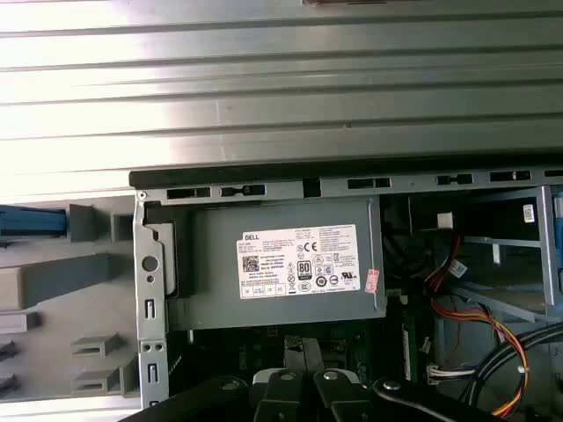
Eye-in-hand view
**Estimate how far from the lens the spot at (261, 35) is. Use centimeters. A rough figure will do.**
About 39 centimeters.

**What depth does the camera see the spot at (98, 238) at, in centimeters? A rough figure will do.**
About 37 centimeters.

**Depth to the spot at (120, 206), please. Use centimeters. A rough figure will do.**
About 37 centimeters.

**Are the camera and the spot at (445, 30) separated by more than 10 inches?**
Yes.

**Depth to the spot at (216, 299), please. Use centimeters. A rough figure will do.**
About 22 centimeters.

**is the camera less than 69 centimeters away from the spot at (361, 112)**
Yes.

